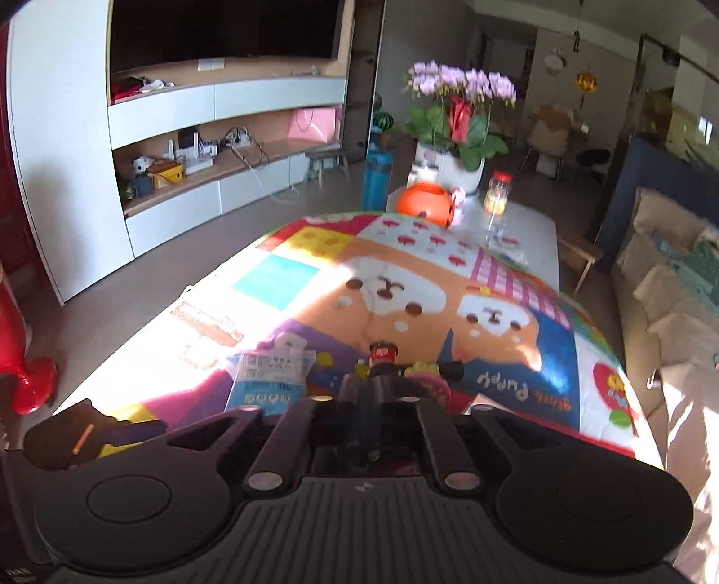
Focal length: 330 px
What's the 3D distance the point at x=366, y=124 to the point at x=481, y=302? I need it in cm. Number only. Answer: 252.6
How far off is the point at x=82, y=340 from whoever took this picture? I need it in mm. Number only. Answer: 950
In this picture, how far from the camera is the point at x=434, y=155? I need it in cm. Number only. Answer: 101.9
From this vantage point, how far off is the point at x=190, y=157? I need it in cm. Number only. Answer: 159.7
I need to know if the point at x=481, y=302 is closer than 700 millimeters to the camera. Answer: Yes
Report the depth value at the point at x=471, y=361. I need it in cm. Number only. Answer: 37.5
